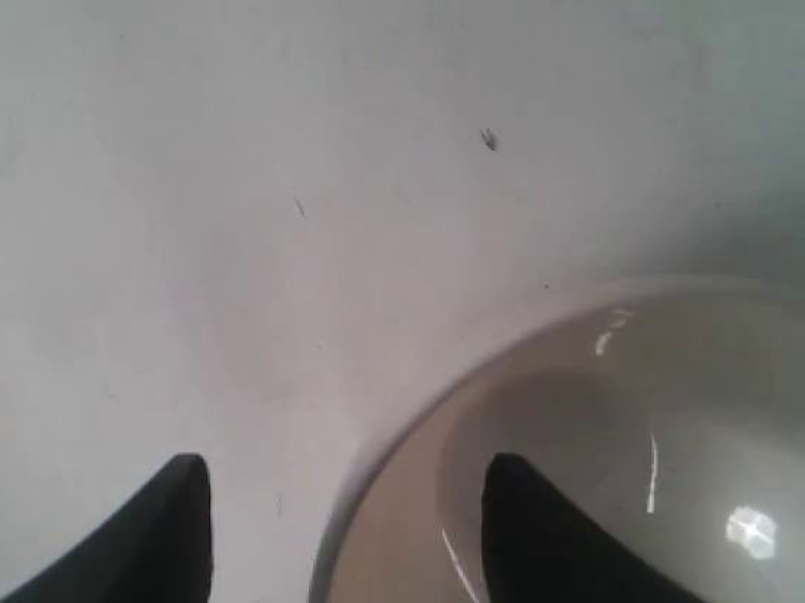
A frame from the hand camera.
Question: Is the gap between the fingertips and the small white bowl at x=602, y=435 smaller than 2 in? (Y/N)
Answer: N

